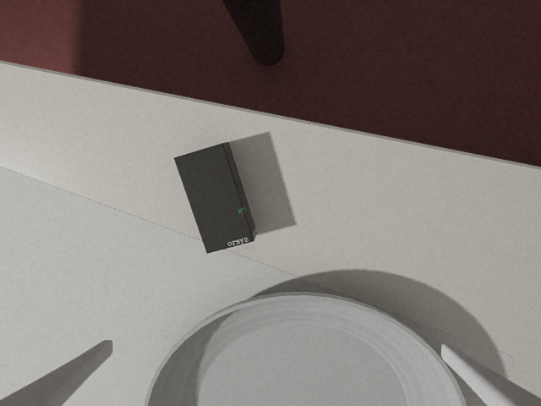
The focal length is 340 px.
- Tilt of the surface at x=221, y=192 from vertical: 90°
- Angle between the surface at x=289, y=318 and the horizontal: 18°
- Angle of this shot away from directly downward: 13°
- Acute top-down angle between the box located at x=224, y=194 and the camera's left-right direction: 74°
